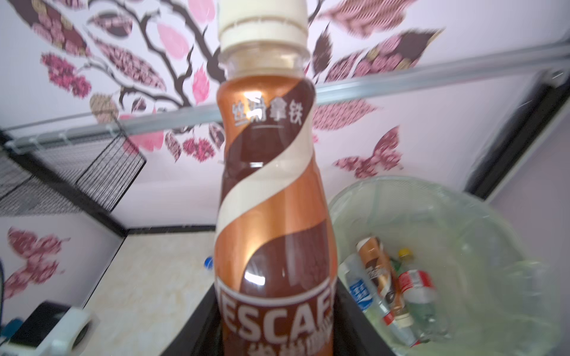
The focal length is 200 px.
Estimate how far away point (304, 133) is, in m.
0.071
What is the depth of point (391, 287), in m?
0.415
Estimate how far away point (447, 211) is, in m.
0.345
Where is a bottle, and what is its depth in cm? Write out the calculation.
Pixel: (418, 289)
Opposite edges: (405, 300), (434, 288)
Size in pixels = √((434 − 405)² + (300 − 288)²) = 31 px
True size ≈ 5.8 cm
Distance = focal length × true size / size in pixels = 200 × 5.8 / 31 = 37.4 cm
